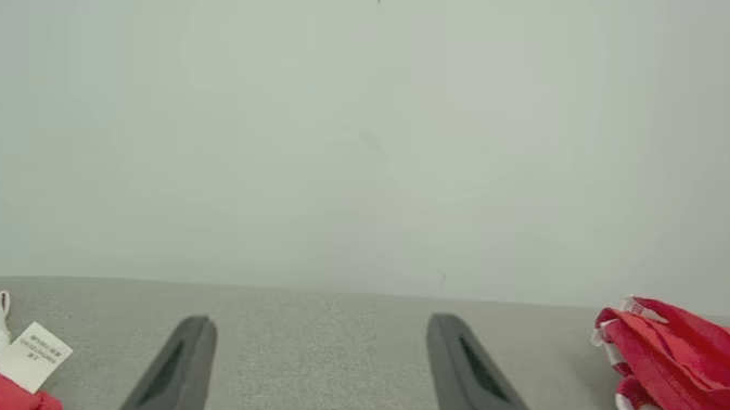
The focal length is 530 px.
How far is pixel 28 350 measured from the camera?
0.251 meters

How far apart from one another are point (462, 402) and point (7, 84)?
2.198 ft

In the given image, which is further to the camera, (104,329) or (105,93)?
(105,93)

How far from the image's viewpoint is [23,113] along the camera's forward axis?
588 mm

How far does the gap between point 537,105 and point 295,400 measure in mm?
533

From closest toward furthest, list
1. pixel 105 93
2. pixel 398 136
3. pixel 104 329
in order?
pixel 104 329, pixel 105 93, pixel 398 136

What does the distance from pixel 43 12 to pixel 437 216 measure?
1.715ft

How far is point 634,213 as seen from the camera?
78.1 cm

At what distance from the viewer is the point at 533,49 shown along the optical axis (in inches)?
26.71

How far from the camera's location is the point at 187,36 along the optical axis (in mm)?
599

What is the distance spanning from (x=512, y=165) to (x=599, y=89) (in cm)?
13.6

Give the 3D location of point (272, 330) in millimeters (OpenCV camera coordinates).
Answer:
(-65, 87, 363)

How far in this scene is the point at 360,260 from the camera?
2.392 ft

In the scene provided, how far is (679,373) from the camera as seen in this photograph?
292 millimetres

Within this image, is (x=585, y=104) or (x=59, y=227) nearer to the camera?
(x=59, y=227)

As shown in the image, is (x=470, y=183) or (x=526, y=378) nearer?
(x=526, y=378)

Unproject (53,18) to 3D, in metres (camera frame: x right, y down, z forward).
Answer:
(-0.339, -0.204, 0.565)

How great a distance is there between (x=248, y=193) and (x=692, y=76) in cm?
57.6

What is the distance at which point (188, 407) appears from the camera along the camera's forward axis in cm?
7.9

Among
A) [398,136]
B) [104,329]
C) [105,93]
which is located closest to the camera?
[104,329]

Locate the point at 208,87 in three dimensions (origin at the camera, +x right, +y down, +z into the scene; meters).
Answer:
(-0.182, -0.136, 0.620)

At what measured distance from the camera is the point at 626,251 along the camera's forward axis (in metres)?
0.801

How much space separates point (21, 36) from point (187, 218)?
0.273 m
